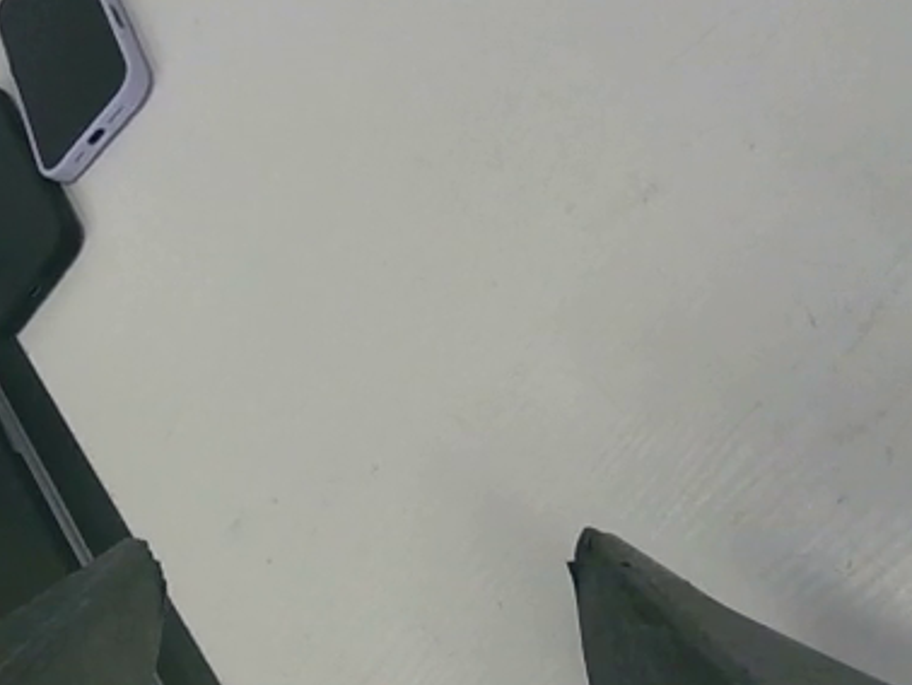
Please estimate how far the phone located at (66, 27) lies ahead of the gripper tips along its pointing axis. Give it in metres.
0.387 m
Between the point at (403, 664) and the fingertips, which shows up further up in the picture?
the fingertips
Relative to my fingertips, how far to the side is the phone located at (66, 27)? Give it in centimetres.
left by 15.8 cm
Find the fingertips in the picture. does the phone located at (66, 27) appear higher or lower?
higher
